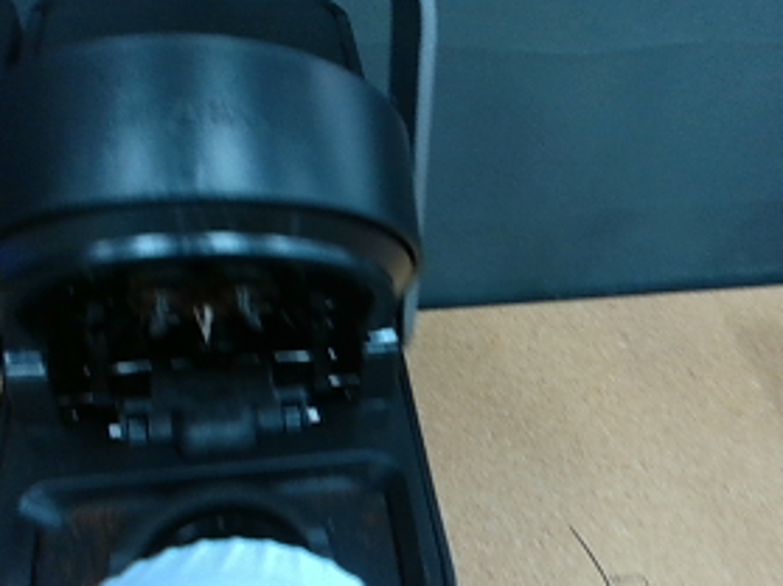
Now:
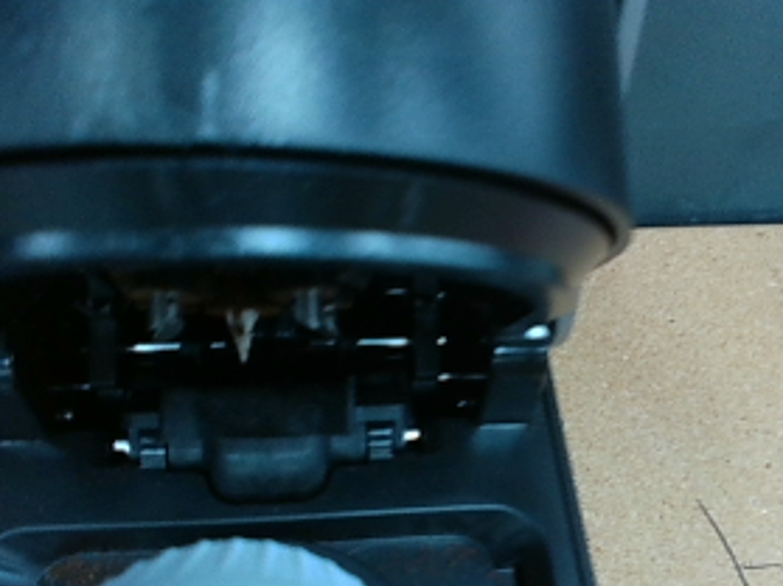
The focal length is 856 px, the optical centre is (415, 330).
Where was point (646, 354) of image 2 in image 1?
[522, 408]
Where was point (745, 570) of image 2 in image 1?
[611, 581]
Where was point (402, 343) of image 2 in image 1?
[307, 363]
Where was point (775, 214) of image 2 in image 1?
[623, 288]
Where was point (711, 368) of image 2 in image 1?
[576, 417]
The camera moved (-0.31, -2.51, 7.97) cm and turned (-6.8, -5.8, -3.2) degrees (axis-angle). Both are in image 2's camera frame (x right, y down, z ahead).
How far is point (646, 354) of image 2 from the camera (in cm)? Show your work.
Same point in image 1: (522, 408)
Lens distortion: small
Without the rotation = (522, 408) rotated by (6.8, 5.8, 3.2) degrees = (609, 315)
Shift in y = 315 - 354 = -39 px
Pixels from centre = 315 - 330 = -15 px
Depth = (focal length × move down - pixels from centre × move ahead) / shift = (856 × (-2.51) - (-15) × 7.97) / (-39) = (-2148.56 - (-119.55)) / (-39) = -2029.01 / (-39) = 52.0 cm
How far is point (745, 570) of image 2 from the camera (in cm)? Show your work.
Same point in image 1: (611, 581)
Lens distortion: small
Without the rotation = (611, 581) rotated by (6.8, 5.8, 3.2) degrees = (686, 492)
Shift in y = 492 - 570 = -78 px
Pixels from centre = 492 - 330 = 162 px
Depth = (focal length × move down - pixels from centre × move ahead) / shift = (856 × (-2.51) - 162 × 7.97) / (-78) = (-2148.56 - 1291.14) / (-78) = -3439.7 / (-78) = 44.1 cm
